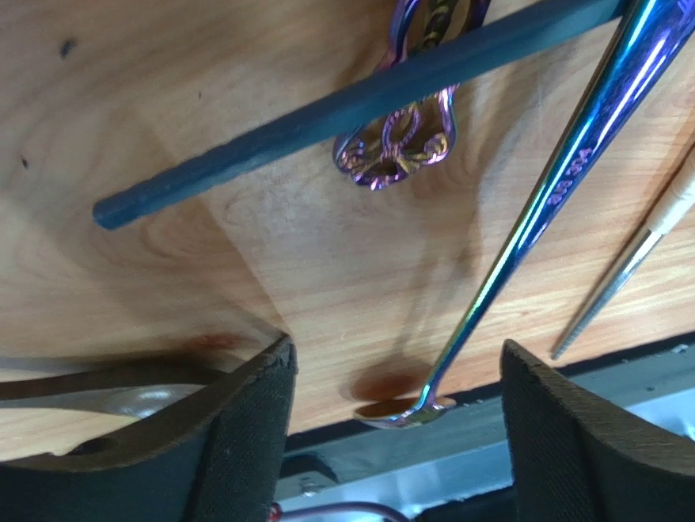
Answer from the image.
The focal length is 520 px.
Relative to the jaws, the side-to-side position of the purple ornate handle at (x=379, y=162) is 0.1 inches left.
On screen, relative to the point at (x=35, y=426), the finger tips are higher.
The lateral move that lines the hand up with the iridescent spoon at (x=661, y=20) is 1.3 inches right.
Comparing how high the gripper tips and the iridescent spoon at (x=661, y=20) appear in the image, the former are lower.
